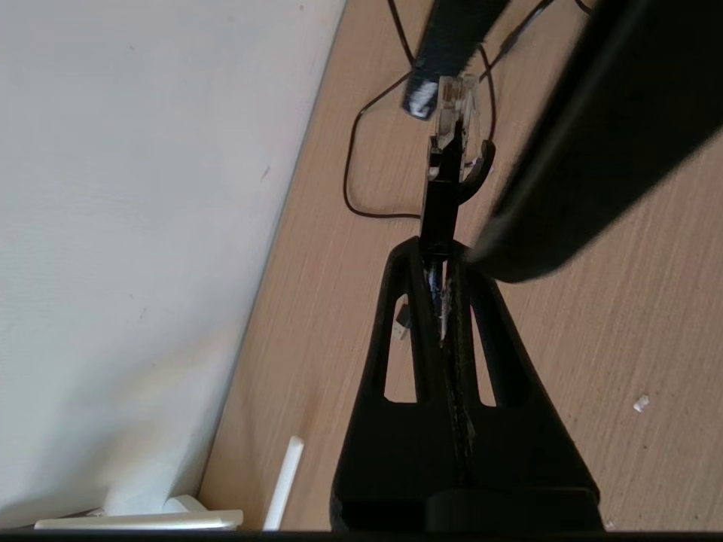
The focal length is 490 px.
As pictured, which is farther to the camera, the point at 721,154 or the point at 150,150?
the point at 150,150

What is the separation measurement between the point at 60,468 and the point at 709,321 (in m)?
0.510

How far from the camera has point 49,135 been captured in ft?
1.221

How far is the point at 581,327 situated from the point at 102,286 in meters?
0.379

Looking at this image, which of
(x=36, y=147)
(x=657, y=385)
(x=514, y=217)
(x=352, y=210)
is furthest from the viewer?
(x=352, y=210)

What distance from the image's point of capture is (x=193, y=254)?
0.473 meters

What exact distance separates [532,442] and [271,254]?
0.475 m

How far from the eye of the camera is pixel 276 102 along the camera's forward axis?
0.501 meters

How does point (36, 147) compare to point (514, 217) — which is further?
point (36, 147)

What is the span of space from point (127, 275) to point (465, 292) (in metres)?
0.394

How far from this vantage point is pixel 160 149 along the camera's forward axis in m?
0.430

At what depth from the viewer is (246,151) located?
48.9 cm

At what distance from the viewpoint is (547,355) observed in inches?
13.34

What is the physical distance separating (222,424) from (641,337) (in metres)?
0.418

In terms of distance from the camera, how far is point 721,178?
29.3 cm

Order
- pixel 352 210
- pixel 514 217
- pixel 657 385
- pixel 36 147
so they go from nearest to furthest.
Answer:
pixel 514 217 → pixel 657 385 → pixel 36 147 → pixel 352 210

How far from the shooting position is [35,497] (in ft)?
1.383

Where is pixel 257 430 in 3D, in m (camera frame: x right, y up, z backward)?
(-0.104, -0.162, -0.499)

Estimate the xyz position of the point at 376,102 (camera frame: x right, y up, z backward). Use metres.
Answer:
(0.015, 0.164, -0.481)

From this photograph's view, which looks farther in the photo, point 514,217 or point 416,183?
point 416,183

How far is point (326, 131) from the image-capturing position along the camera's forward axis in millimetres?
516

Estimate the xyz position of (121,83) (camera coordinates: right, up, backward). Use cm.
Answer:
(-18.7, 14.8, -39.8)

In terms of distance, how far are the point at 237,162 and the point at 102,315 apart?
0.601 feet
